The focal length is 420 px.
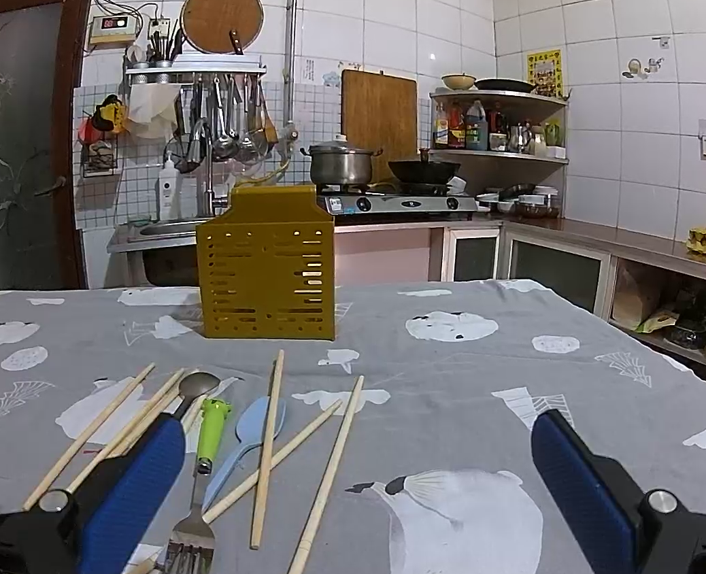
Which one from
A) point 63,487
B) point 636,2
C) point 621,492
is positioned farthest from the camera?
point 636,2

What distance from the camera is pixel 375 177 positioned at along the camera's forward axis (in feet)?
6.168

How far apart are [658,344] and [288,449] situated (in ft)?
4.639

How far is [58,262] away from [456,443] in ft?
5.773

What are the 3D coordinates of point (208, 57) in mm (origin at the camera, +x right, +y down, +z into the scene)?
(-604, -957, 1487)

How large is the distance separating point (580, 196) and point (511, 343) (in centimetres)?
186.5

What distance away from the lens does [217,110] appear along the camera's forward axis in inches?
60.09

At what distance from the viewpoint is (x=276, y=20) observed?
1.604m

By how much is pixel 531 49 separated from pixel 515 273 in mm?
1383

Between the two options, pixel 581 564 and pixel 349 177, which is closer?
pixel 581 564

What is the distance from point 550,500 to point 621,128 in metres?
2.053

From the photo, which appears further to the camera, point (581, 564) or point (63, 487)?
point (63, 487)

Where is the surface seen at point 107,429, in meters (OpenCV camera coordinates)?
(-0.188, 0.109, 0.269)

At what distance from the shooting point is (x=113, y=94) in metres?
1.299

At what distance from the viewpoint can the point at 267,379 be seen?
0.365m

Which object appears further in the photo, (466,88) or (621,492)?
(466,88)

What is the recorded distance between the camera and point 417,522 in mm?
202

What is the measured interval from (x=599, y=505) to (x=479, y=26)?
2734 mm

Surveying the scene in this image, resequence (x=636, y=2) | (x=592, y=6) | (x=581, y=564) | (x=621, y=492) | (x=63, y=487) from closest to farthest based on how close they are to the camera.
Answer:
1. (x=621, y=492)
2. (x=581, y=564)
3. (x=63, y=487)
4. (x=636, y=2)
5. (x=592, y=6)

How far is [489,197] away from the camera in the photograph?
2.162 metres

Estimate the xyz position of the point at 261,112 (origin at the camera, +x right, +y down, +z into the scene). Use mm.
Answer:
(-387, -737, 1637)

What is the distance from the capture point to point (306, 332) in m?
0.461

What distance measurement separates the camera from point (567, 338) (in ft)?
1.468
